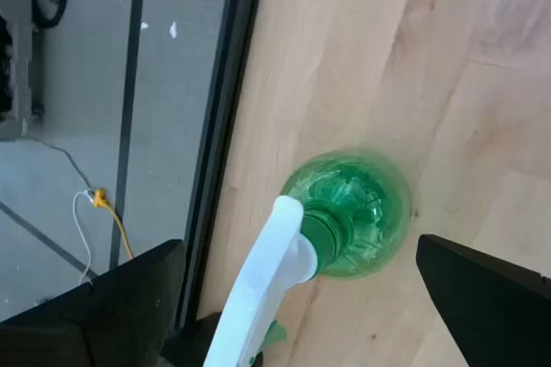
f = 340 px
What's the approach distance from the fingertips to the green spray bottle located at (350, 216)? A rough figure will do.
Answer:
0.07 metres forward.
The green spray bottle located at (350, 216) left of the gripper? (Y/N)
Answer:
N
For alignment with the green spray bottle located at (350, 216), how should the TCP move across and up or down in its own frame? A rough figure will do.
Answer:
0.04 metres right, 0.02 metres down.
